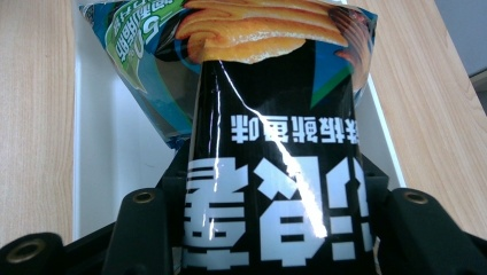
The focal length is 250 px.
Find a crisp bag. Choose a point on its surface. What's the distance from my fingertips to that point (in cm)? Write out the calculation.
Where the fingertips would meet: pixel (262, 151), depth ≈ 11.2 cm
Crisp bag: pixel (276, 210), depth ≈ 6.1 cm
Ahead = object depth - fingertip depth = 6.1 - 11.2 = -5.1 cm
Right of the fingertips ≈ -0.1 cm
Down from the fingertips ≈ 1.1 cm
Straight-line distance = √(ahead² + right² + down²) = √((-5.1)² + (-0.1)² + 1.1²) = 5.2 cm
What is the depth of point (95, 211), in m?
0.170
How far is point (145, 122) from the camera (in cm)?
20.9
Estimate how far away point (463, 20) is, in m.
1.115
